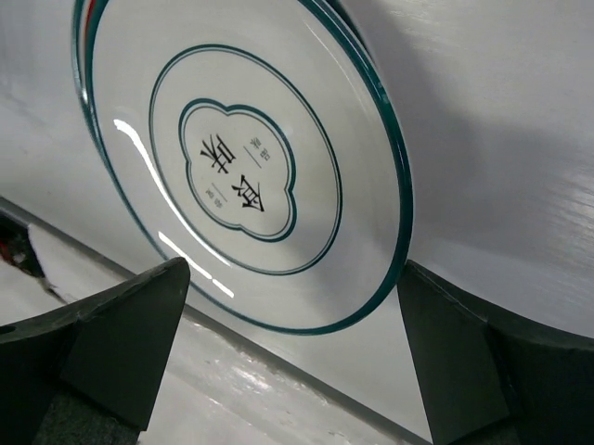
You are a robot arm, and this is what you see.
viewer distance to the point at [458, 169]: 13.7 centimeters
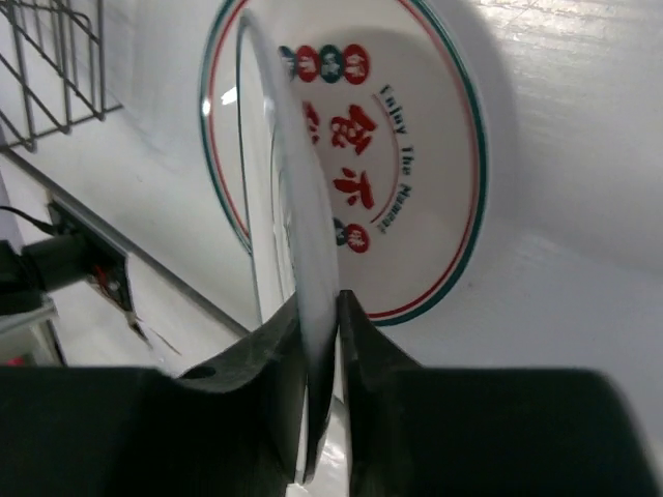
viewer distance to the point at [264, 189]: 22.0 centimeters
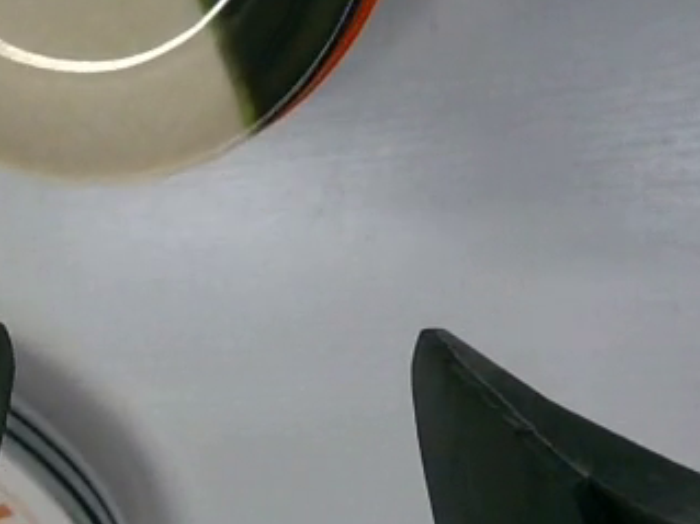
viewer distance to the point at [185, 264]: 24.7 centimeters
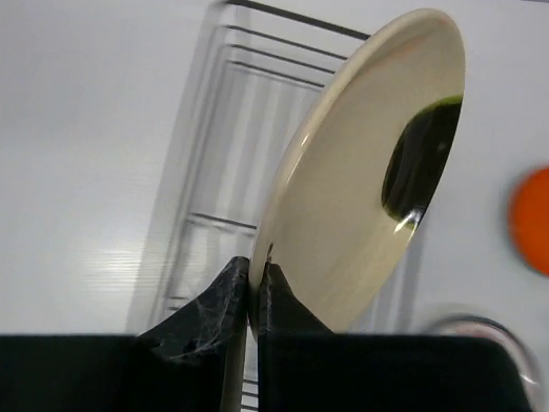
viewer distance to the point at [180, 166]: 49.5 centimeters
